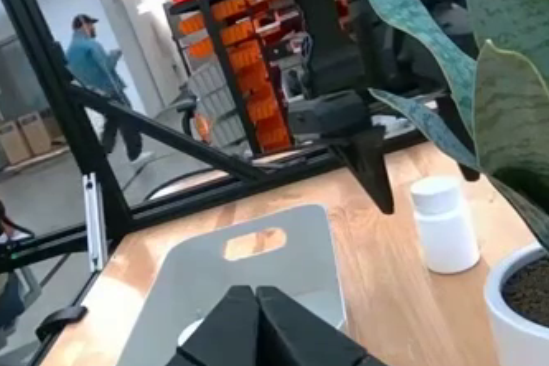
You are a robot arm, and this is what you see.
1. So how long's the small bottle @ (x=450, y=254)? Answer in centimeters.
7.6 cm
